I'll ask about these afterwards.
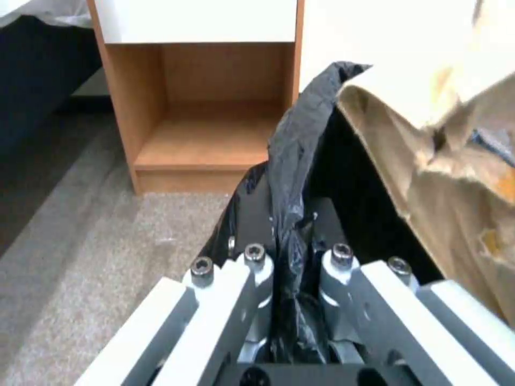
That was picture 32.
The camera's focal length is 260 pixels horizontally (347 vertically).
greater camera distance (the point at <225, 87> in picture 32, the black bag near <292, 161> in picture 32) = point at <225, 87> in picture 32
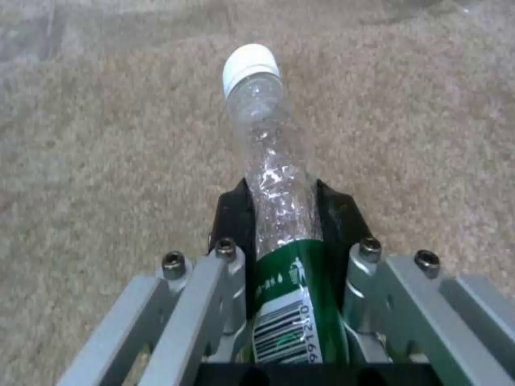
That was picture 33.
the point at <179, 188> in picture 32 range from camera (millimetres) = 662
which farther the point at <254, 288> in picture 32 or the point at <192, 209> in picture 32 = point at <192, 209> in picture 32
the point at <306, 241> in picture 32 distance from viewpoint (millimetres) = 97
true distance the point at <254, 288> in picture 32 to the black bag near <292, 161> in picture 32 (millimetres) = 47
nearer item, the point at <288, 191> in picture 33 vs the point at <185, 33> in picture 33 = point at <288, 191> in picture 33
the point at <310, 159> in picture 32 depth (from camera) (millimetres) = 110
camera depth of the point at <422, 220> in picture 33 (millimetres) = 147
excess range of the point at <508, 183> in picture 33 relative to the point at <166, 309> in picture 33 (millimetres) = 78
